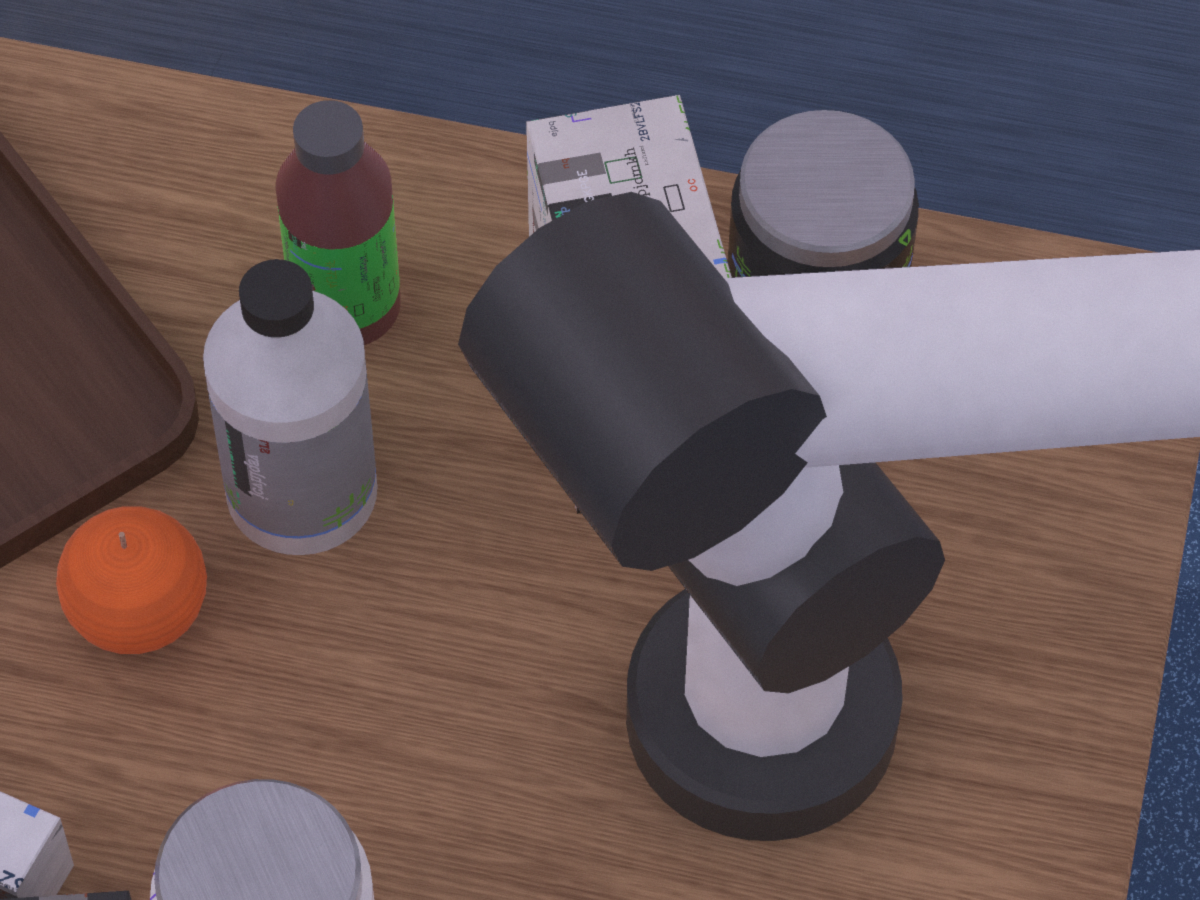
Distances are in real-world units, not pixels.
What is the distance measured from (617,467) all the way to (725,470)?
4.3 centimetres

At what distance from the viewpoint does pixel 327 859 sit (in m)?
1.38

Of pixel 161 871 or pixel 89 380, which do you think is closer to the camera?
pixel 161 871

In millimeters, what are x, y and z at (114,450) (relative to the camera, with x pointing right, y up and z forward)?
(-218, 0, 1615)

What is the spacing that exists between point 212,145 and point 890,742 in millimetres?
450

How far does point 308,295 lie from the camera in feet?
4.82

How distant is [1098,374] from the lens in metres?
1.26

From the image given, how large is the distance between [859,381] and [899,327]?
2.4 cm

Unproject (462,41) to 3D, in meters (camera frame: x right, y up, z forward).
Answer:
(-0.079, 0.233, 2.056)

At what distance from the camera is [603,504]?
1.21 meters

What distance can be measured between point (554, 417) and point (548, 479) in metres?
0.40

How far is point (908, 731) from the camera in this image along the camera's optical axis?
154.8cm

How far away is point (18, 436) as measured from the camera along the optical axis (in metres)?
1.62

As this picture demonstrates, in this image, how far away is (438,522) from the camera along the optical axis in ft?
5.25

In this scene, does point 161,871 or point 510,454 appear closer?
point 161,871

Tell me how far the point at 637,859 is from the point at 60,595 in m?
0.27

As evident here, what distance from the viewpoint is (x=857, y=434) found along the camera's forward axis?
124.5cm

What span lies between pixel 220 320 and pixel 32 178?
20.4cm

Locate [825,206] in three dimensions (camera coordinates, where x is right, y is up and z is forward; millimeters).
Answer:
(97, 105, 1556)

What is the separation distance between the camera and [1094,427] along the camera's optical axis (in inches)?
50.31
